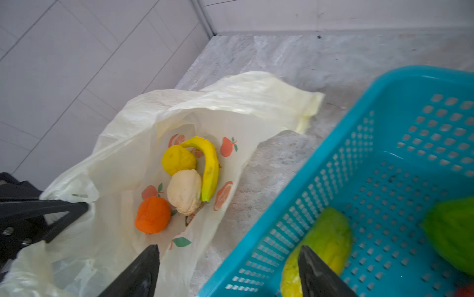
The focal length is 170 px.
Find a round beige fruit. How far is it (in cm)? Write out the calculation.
Position in the image: (184, 191)
Edge pixels: (166, 193), (200, 192)
Apparent size = √((200 − 166)² + (193 − 192)²) = 34 px
True size ≈ 6.5 cm
Depth = focal length × true size / apparent size = 170 × 6.5 / 34 = 32.5 cm
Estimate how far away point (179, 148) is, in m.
0.359
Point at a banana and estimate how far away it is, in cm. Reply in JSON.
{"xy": [209, 165], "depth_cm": 33.2}
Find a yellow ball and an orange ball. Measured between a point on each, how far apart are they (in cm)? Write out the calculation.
Yellow ball: at (178, 159), depth ≈ 34.7 cm
Orange ball: at (152, 214), depth ≈ 32.8 cm
Offset in the image plane ≈ 11.1 cm
Depth offset = 34.7 − 32.8 = 1.9 cm
Total distance = √(offset in the image plane² + depth offset²) = √(11.1² + 1.9²) = 11.3 cm
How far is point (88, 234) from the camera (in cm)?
20.7
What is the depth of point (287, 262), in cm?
20.9
